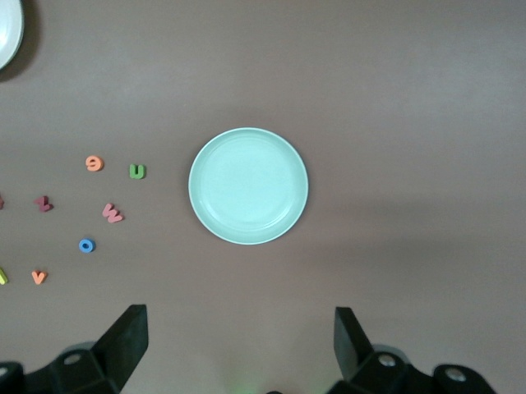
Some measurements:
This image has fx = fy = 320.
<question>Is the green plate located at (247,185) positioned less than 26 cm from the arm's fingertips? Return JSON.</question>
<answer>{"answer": false}</answer>
